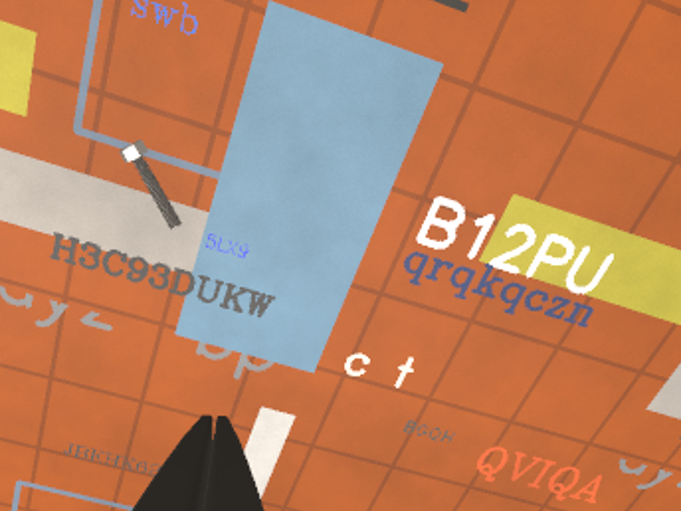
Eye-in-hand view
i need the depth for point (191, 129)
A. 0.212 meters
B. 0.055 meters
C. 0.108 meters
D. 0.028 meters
A

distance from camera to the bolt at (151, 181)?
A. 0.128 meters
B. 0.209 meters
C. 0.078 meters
B

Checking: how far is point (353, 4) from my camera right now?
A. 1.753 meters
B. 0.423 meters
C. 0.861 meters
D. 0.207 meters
D

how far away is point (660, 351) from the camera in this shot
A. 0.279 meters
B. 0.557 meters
A

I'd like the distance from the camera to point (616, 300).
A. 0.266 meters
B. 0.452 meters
A

